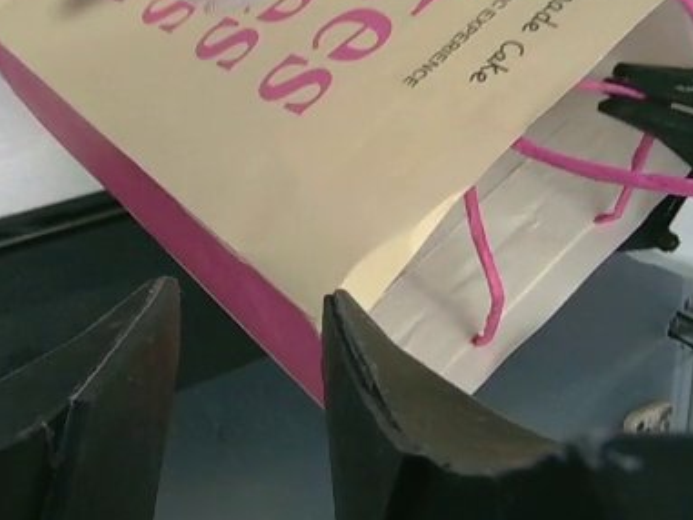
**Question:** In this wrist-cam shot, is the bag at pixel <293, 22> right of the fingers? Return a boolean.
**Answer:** True

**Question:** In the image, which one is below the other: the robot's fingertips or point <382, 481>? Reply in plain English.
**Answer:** Point <382, 481> appears below the robot's fingertips in the image.

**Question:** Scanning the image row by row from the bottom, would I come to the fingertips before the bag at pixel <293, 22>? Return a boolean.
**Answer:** True.

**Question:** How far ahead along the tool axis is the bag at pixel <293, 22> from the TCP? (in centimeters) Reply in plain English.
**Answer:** 11.6 cm ahead.

